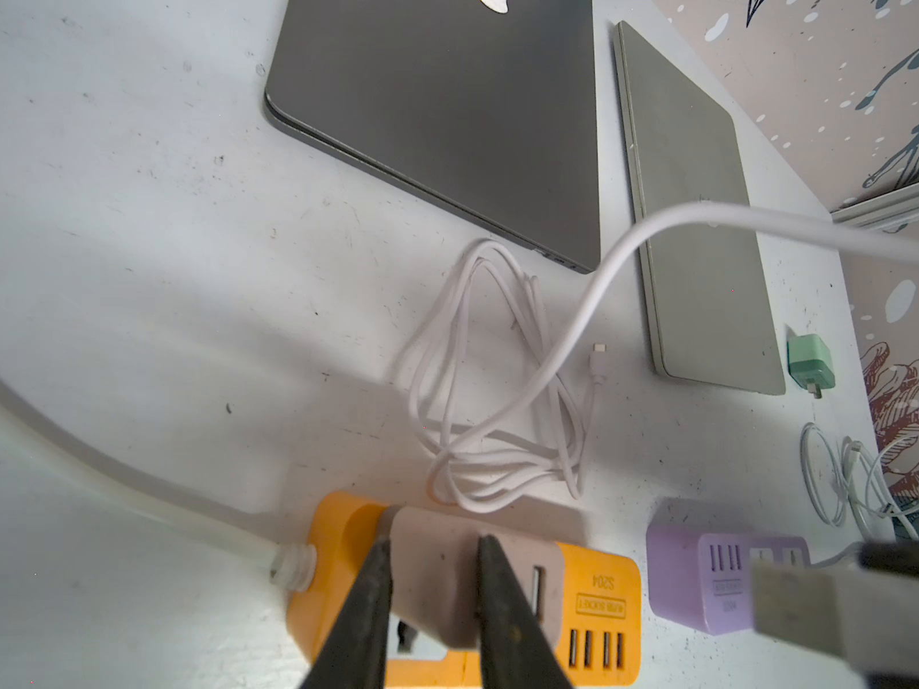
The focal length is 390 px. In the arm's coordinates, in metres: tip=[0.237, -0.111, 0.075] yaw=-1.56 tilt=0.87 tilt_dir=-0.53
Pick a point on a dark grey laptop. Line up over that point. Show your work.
Dark grey laptop: at (444, 92)
Going straight down, the gripper lands at: (429, 555)
Error right in the picture ≈ 0.043 m
Error up in the picture ≈ 0.197 m
Picture right, in the arm's axes = (cos(yaw), sin(yaw)) = (cos(-1.56), sin(-1.56)) = (0.011, -1.000)
Picture up, in the arm's axes = (-sin(yaw), cos(yaw)) = (1.000, 0.011)
Move = error right * picture right + error up * picture up = 0.043 * (0.011, -1.000) + 0.197 * (1.000, 0.011) = (0.197, -0.041) m
New position = tip + move = (0.237, -0.111) + (0.197, -0.041) = (0.434, -0.152) m
Distance to move = sqrt(0.197^2 + (-0.041)^2) = 0.201 m
Already lined up (within 0.02 m)? 0.201 >= 0.02, so no
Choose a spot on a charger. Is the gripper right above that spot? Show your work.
Charger: at (582, 584)
Going straight down, the gripper lands at: (429, 555)
Error right in the picture ≈ 0.099 m
Error up in the picture ≈ -0.030 m
Picture right, in the arm's axes = (cos(yaw), sin(yaw)) = (cos(-1.56), sin(-1.56)) = (0.011, -1.000)
Picture up, in the arm's axes = (-sin(yaw), cos(yaw)) = (1.000, 0.011)
Move = error right * picture right + error up * picture up = 0.099 * (0.011, -1.000) + (-0.030) * (1.000, 0.011) = (-0.029, -0.099) m
New position = tip + move = (0.237, -0.111) + (-0.029, -0.099) = (0.208, -0.210) m
Distance to move = sqrt((-0.029)^2 + (-0.099)^2) = 0.103 m
Lined up (within 0.02 m)? 0.103 >= 0.02, so no
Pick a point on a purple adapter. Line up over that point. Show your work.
Purple adapter: at (701, 563)
Going straight down, the gripper lands at: (429, 555)
Error right in the picture ≈ 0.202 m
Error up in the picture ≈ -0.037 m
Picture right, in the arm's axes = (cos(yaw), sin(yaw)) = (cos(-1.56), sin(-1.56)) = (0.011, -1.000)
Picture up, in the arm's axes = (-sin(yaw), cos(yaw)) = (1.000, 0.011)
Move = error right * picture right + error up * picture up = 0.202 * (0.011, -1.000) + (-0.037) * (1.000, 0.011) = (-0.035, -0.202) m
New position = tip + move = (0.237, -0.111) + (-0.035, -0.202) = (0.202, -0.313) m
Distance to move = sqrt((-0.035)^2 + (-0.202)^2) = 0.205 m
Already lined up (within 0.02 m)? 0.205 >= 0.02, so no
